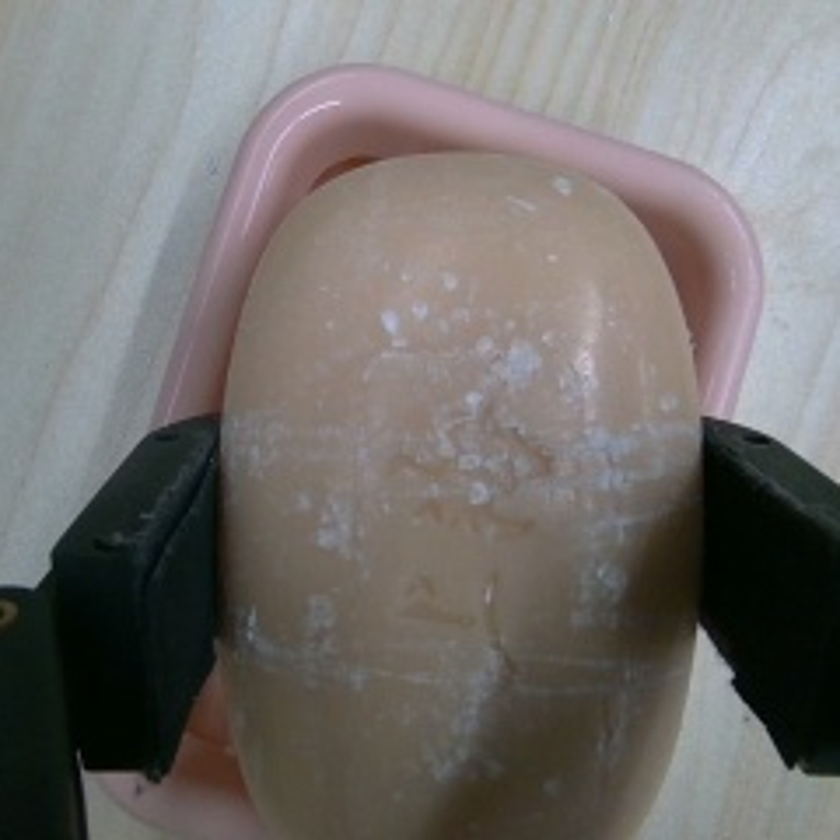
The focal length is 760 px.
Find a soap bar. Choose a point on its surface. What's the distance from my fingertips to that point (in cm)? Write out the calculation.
Where the fingertips would meet: pixel (450, 470), depth ≈ 11.4 cm
Soap bar: pixel (460, 432), depth ≈ 7.7 cm
Ahead = object depth - fingertip depth = 7.7 - 11.4 = -3.7 cm
Right of the fingertips ≈ -0.2 cm
Down from the fingertips ≈ -0.6 cm
Total distance = sqrt(ahead^2 + right^2 + down^2) = sqrt((-3.7)^2 + (-0.2)^2 + (-0.6)^2) = 3.8 cm
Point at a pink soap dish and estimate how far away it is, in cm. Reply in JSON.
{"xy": [355, 113], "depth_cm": 12.0}
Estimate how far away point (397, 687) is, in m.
0.076
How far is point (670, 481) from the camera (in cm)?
8.2
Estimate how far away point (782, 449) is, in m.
0.089
